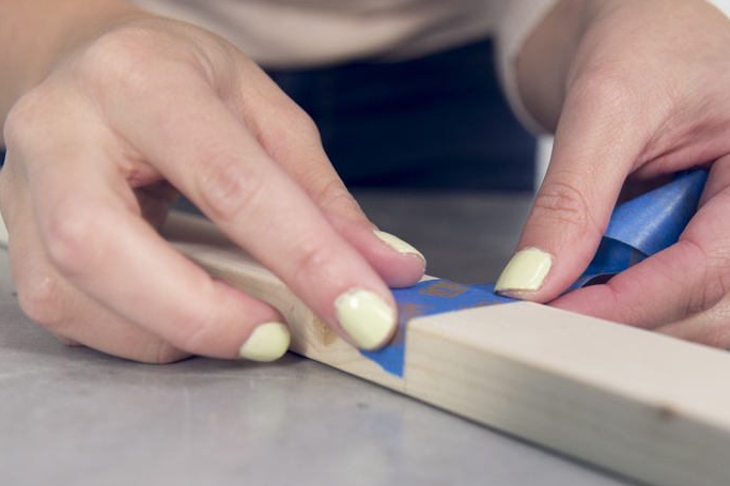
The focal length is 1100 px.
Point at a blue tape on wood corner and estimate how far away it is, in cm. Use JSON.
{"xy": [610, 259], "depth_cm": 37.7}
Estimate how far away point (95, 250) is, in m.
0.299
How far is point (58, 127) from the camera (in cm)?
31.5
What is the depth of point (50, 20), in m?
0.391
